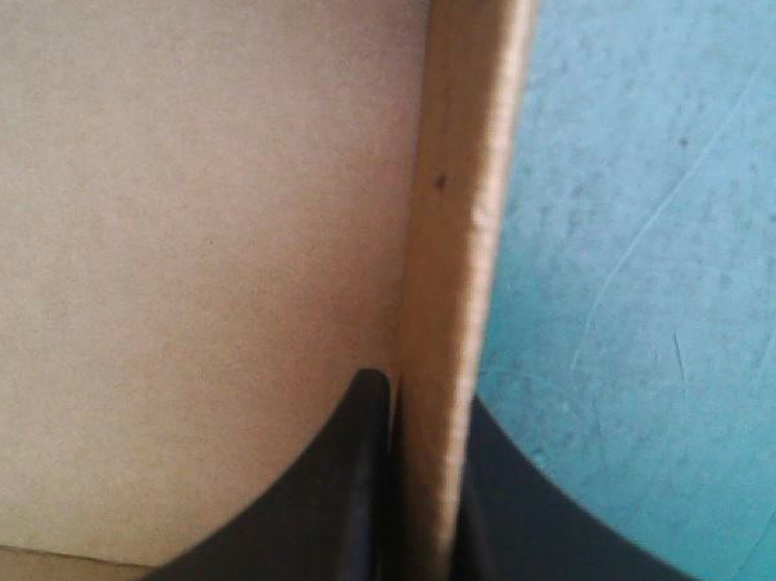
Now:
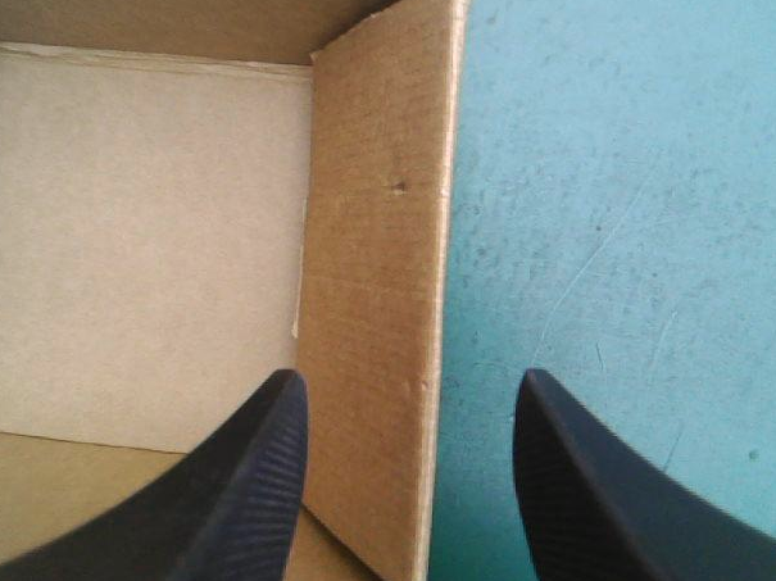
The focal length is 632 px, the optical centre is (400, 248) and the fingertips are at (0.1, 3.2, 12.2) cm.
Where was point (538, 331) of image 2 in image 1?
[580, 318]
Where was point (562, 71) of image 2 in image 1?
out of view
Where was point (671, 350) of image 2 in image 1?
out of view
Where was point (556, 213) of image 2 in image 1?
[612, 118]
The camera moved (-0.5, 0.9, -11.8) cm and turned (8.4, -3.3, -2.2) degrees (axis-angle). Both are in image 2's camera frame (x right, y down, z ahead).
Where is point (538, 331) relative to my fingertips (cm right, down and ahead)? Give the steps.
In image 1: (580, 318)
Lens distortion: small
Corrected for the turn = (580, 318) rotated by (-8.4, 3.3, 2.2) degrees = (621, 424)
Shift in y = 424 - 331 = 93 px
Pixels from centre = 424 - 248 = 176 px
Depth = (focal length * move down - pixels from centre * move ahead) / shift = (632 * 0.9 - 176 * (-11.8)) / 93 = (568.8 - (-2076.8)) / 93 = 2645.6 / 93 = 28.4 cm
Right of the camera = (x - centre x) * depth / focal length = (538 - 400) * 28.4 / 632 = 6.2 cm
Down from the camera = (y - centre y) * depth / focal length = (331 - 248) * 28.4 / 632 = 3.7 cm
Offset = (right, down, depth) - fingertips = (6.2, 3.7, 28.4) - (0.1, 3.2, 12.2) = (6.1, 0.5, 16.2) cm
Would closing now pinch that exact spot? no
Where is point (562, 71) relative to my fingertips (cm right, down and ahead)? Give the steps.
In image 1: out of view, so can't triangulate
Depth by eye: about 27.9 cm
Right of the camera = (x - centre x) * depth / focal length = (562 - 400) * 27.9 / 632 = 7.2 cm
Down from the camera = (y - centre y) * depth / focal length = (71 - 248) * 27.9 / 632 = -7.8 cm
Offset = (right, down, depth) - fingertips = (7.2, -7.8, 27.9) - (0.1, 3.2, 12.2) = (7.1, -11.0, 15.7) cm
Would closing now pinch that exact spot? no
